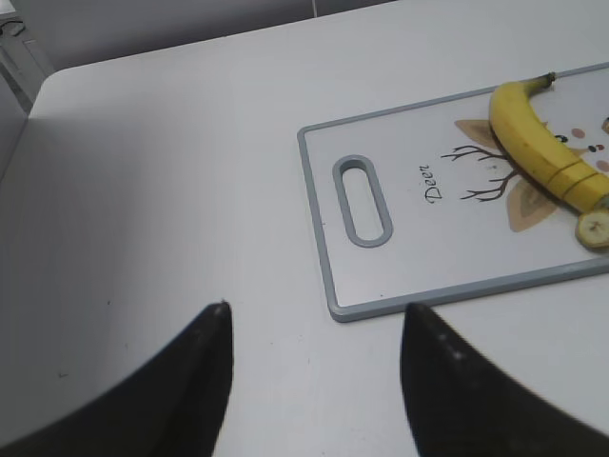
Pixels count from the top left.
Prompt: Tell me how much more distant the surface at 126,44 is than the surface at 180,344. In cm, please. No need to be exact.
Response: 54

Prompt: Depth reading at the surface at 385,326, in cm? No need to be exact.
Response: 35

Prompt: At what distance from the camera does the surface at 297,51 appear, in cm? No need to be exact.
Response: 57

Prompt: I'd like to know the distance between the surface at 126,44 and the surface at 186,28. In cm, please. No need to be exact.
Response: 8

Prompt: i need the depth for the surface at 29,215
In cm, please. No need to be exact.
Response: 47

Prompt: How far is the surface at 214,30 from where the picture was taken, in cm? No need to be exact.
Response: 64

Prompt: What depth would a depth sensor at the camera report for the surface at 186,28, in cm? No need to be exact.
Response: 63

